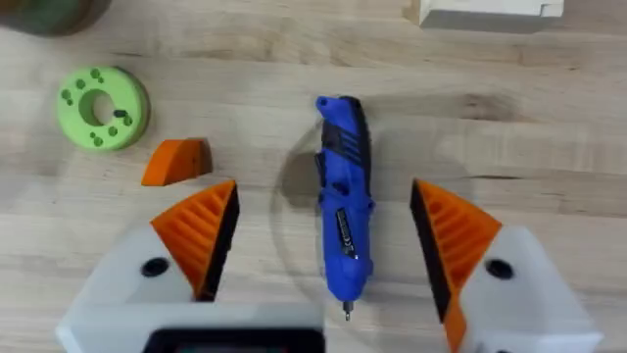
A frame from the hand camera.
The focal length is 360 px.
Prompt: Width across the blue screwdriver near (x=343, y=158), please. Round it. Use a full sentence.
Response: The real-world width of the blue screwdriver near (x=343, y=158) is close to 2 inches.

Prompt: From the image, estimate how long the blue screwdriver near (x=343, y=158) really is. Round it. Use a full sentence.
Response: Measured along its longest side, the blue screwdriver near (x=343, y=158) is about 8 inches.

